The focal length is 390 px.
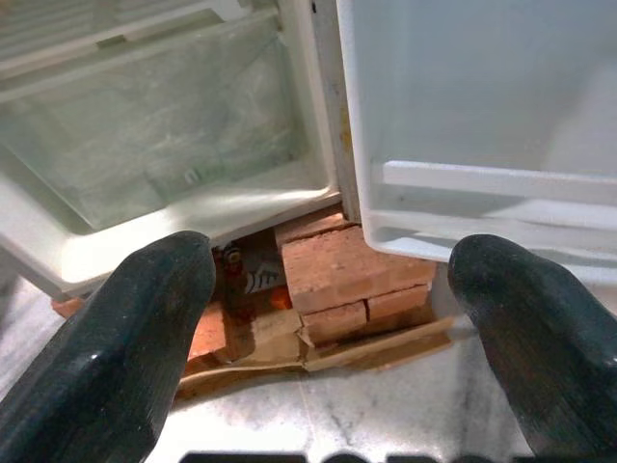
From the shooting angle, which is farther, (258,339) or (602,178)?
(258,339)

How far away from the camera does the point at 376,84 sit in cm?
30.2

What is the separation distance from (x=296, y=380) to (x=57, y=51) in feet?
1.86

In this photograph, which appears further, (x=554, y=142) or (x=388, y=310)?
(x=388, y=310)

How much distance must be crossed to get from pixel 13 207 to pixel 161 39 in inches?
11.00

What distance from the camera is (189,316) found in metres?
0.09

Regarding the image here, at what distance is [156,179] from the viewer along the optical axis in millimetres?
576

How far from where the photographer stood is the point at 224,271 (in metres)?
0.81

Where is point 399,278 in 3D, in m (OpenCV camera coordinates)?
(0.125, 0.065, 0.563)

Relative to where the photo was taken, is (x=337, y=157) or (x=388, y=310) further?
(x=388, y=310)

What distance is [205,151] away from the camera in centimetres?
56.8

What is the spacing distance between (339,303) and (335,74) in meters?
0.33

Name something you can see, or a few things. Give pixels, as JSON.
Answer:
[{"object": "frosted see-through drawer", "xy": [146, 146]}]

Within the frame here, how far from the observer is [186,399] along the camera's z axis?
26.58 inches

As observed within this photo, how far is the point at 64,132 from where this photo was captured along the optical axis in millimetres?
481

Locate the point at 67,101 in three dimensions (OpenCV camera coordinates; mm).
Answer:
(-285, -153, 455)

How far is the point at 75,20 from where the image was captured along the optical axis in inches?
18.21

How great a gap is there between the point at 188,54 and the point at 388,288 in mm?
408
